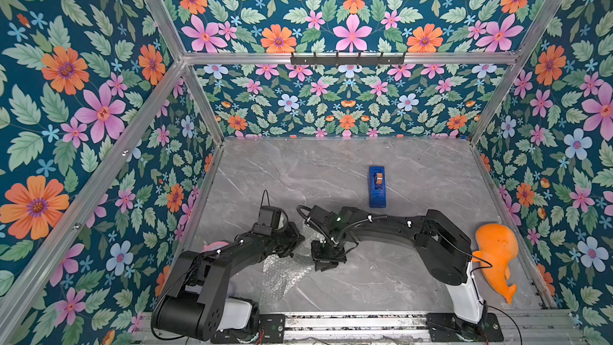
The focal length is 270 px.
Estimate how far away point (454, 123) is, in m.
1.21
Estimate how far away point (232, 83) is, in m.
1.04
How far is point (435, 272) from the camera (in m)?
0.52
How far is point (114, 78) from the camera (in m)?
0.69
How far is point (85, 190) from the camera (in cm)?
58.8
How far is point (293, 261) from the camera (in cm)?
85.0
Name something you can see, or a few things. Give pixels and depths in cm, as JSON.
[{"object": "black hook rail", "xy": [337, 60], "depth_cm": 93.6}]
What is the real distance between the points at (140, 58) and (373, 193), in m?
0.85
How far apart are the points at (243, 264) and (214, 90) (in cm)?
76.0
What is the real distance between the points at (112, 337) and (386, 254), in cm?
78.5
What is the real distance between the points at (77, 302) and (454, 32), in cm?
125.8
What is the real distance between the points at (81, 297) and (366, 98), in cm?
104.0
